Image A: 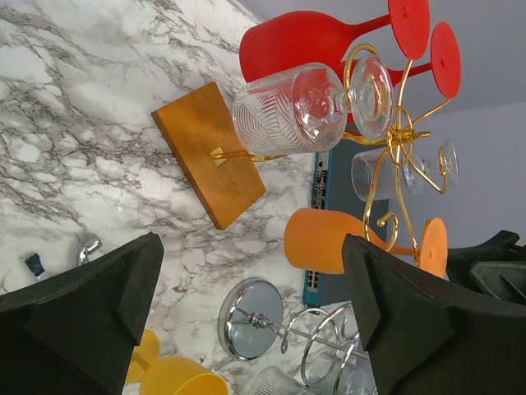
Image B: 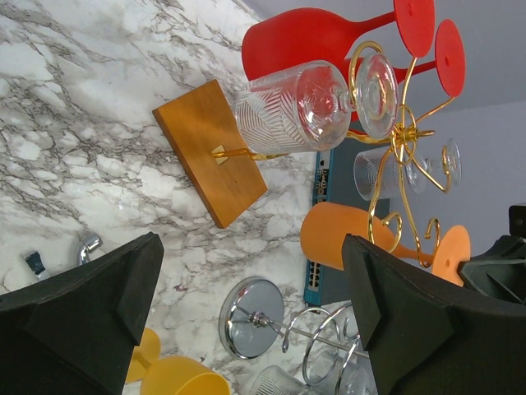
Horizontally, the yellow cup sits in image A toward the left.
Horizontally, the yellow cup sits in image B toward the left.
